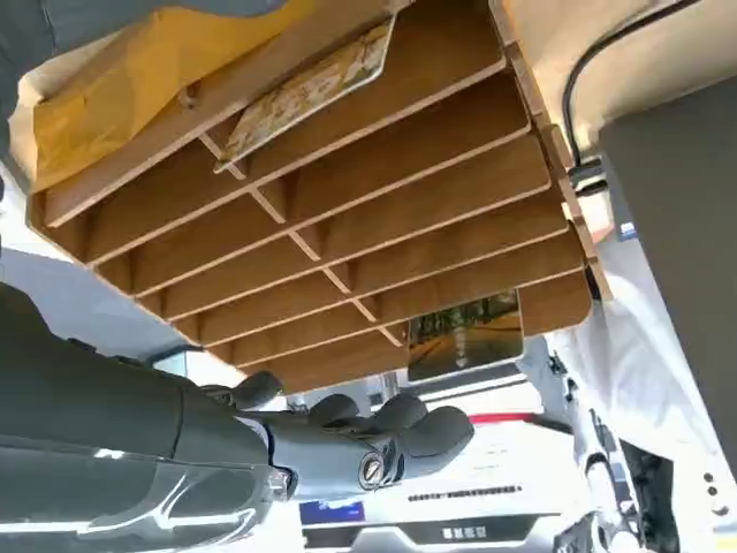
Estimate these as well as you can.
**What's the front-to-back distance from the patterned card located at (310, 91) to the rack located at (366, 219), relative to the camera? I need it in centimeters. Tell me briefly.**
8.3 cm farther.

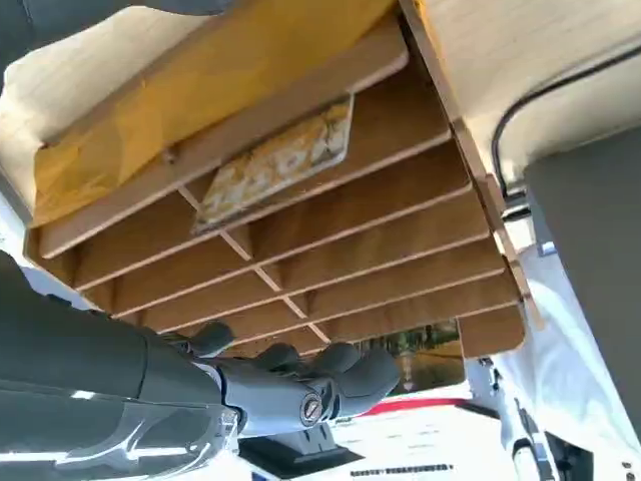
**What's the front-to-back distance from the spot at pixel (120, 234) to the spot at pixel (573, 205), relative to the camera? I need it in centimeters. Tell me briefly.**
8.6 cm farther.

